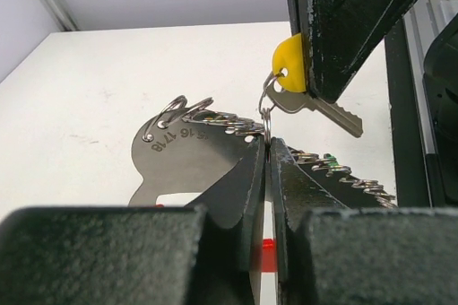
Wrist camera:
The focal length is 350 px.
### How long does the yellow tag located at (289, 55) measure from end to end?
1.9 cm

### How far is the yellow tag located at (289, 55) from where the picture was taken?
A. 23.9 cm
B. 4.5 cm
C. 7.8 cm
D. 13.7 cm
D

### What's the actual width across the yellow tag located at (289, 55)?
1.2 cm

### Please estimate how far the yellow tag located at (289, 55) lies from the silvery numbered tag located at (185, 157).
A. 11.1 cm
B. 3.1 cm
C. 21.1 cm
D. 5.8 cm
D

